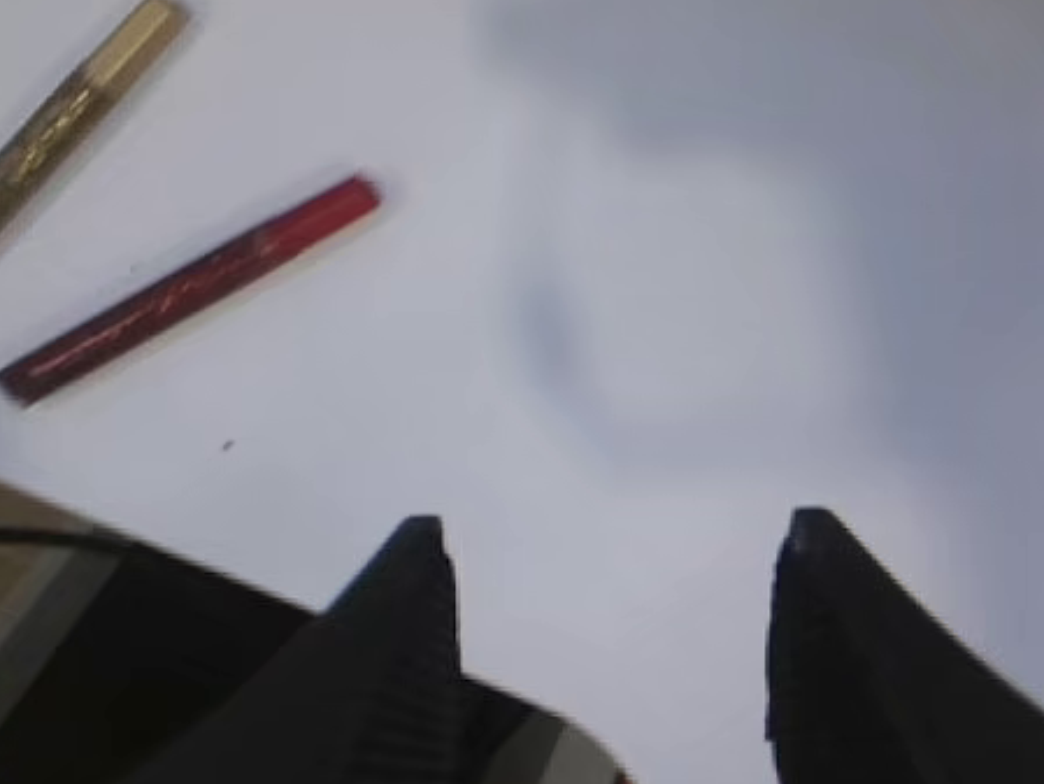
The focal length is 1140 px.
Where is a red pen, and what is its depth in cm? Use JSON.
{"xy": [233, 266], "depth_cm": 33.9}
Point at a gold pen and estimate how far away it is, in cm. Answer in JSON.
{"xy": [94, 87], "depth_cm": 33.8}
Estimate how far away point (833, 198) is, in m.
0.333
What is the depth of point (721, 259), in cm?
33.7
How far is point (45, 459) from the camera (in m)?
0.359
